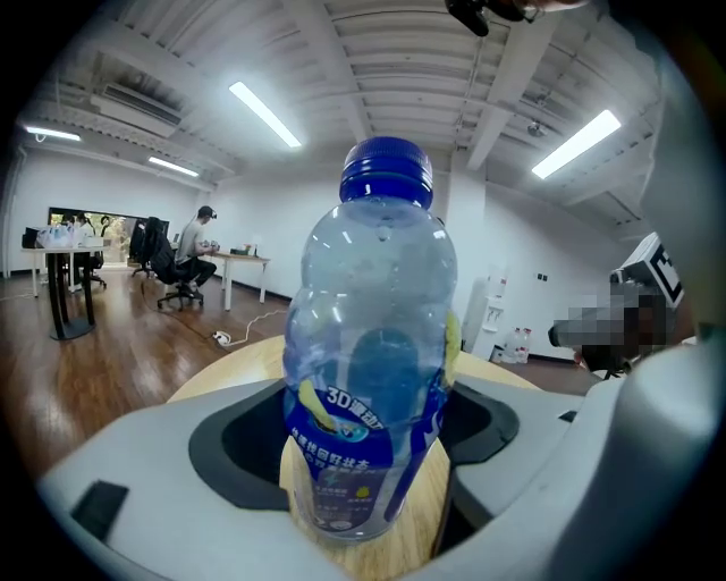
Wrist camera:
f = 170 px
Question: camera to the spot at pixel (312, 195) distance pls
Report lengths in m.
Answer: 2.64 metres

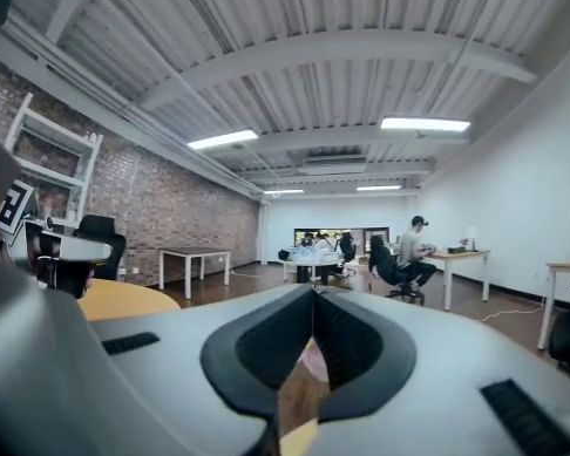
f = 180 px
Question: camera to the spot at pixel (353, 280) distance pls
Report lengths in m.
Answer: 3.70 metres

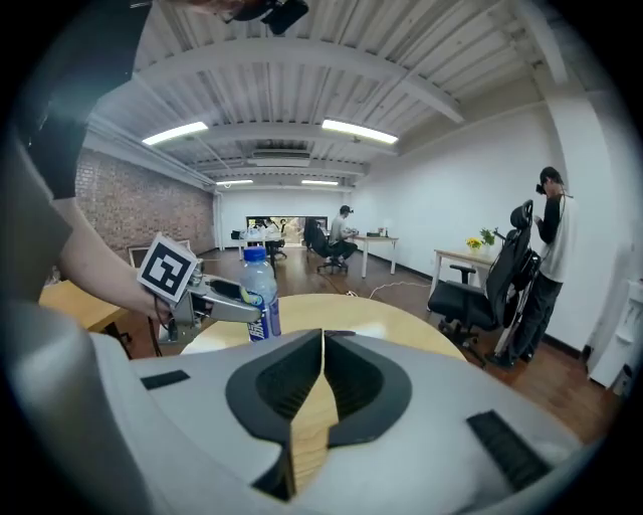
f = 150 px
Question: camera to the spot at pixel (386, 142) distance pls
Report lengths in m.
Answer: 2.61 metres

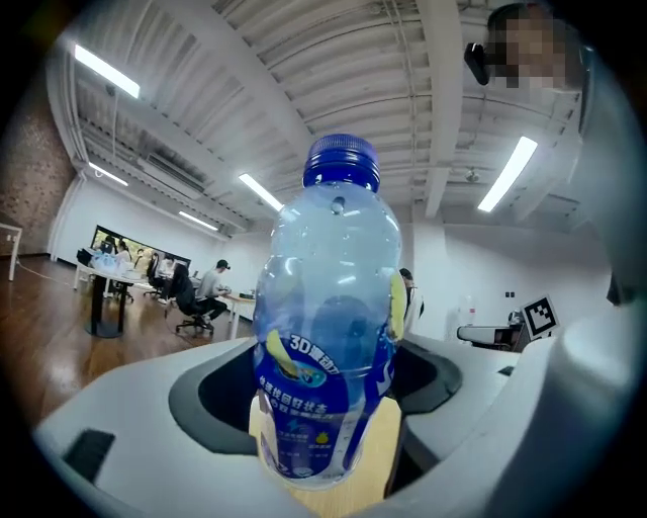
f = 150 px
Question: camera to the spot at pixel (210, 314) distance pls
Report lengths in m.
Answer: 2.10 metres

